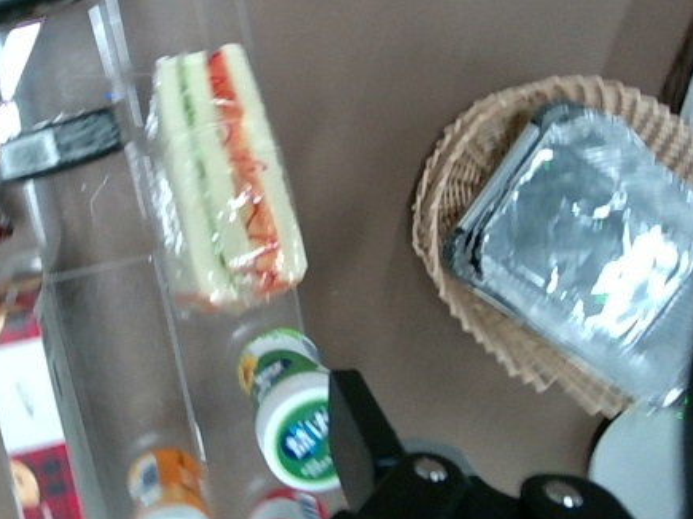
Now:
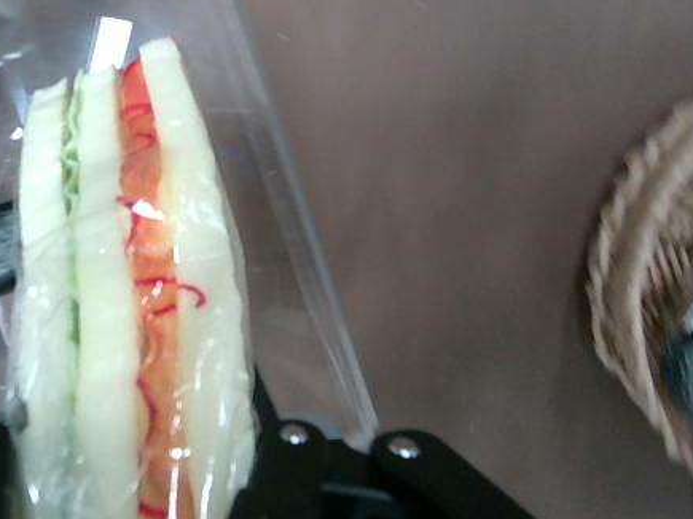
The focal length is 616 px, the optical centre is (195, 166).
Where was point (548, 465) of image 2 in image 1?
[377, 317]
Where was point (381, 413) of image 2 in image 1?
hidden
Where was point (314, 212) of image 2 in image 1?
hidden
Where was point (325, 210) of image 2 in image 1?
hidden
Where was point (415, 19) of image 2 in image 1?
[331, 25]
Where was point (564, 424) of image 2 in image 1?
[390, 292]
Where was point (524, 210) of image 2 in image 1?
[383, 156]
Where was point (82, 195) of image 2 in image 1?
[194, 103]
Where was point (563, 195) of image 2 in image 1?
[406, 148]
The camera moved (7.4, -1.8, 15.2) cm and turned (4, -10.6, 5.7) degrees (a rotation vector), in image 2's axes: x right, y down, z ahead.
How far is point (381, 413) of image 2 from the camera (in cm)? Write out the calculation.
Same point in image 1: hidden, so can't triangulate
Depth ≈ 34.1 cm
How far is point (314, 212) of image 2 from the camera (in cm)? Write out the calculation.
Same point in image 1: hidden, so can't triangulate
Depth ≈ 33.6 cm
